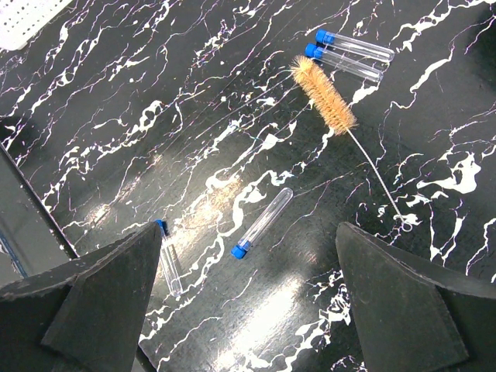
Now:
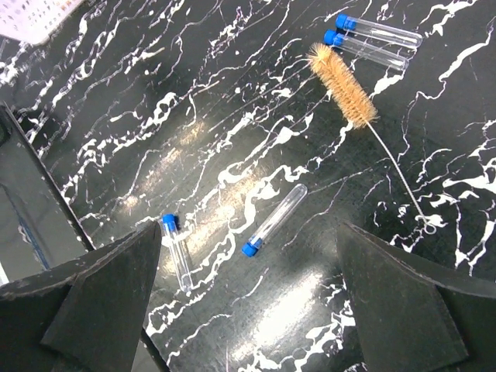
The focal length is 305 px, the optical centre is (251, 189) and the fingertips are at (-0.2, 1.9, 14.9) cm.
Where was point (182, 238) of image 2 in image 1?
[170, 243]
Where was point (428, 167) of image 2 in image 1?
[403, 170]
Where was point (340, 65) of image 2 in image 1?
[321, 76]
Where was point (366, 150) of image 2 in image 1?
[347, 155]
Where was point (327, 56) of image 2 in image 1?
[309, 67]
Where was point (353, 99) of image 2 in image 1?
[333, 108]
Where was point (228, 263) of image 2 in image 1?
[217, 266]
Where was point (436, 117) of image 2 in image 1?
[409, 124]
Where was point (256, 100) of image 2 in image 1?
[241, 108]
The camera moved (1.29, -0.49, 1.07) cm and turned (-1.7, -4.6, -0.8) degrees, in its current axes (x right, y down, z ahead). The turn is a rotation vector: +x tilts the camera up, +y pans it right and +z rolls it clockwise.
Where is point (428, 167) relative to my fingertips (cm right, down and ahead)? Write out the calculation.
In image 1: (403, 170)
Lens distortion: small
With the camera's turn undone = (403, 170) rotated by (1.7, 4.6, 0.8) degrees = (436, 162)
Parallax in x = 436 - 428 = 8 px, too small to triangulate
Depth by eye ≈ 26.8 cm
Right of the camera ≈ 15.8 cm
Down from the camera ≈ -1.9 cm
From the fingertips = (right, down, depth) - fingertips = (15.8, -1.9, 26.8) - (-0.2, 1.9, 14.9) = (16.0, -3.8, 11.9) cm
Between the fingers? no
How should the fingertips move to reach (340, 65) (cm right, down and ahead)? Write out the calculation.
In image 1: (321, 76)
Lens distortion: small
With the camera's turn undone = (321, 76) rotated by (1.7, 4.6, 0.8) degrees = (350, 64)
Parallax in x = 350 - 340 = 10 px
Pixels from centre = 350 - 251 = 99 px
Depth = (focal length × move right - pixels from centre × move ahead) / parallax = (305 × 1.29 - 99 × 1.07) / 10 = (393.45 - 105.93) / 10 = 287.52 / 10 = 28.8 cm
Right of the camera ≈ 8.5 cm
Down from the camera ≈ -11.8 cm
From the fingertips = (right, down, depth) - fingertips = (8.5, -11.8, 28.8) - (-0.2, 1.9, 14.9) = (8.7, -13.7, 13.9) cm
Between the fingers? no
